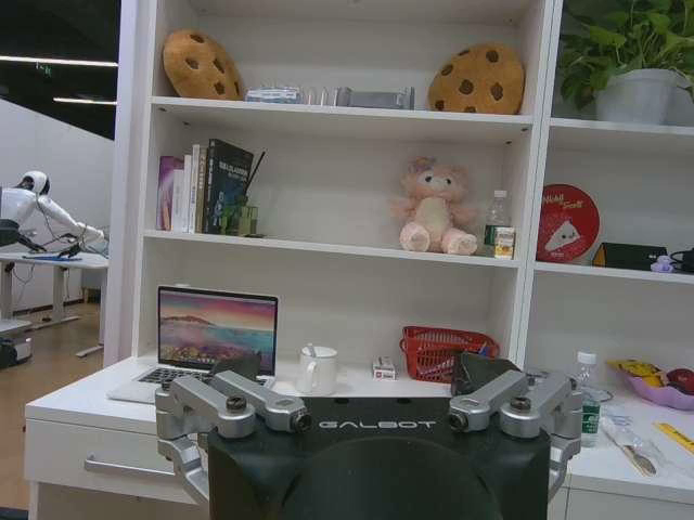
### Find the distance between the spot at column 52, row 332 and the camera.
About 3987mm.

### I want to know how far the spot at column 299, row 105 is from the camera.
About 1062mm.

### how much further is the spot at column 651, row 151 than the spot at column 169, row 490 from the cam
About 346mm.

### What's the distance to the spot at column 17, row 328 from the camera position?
About 3022mm.

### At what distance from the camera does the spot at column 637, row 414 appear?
About 1030mm.

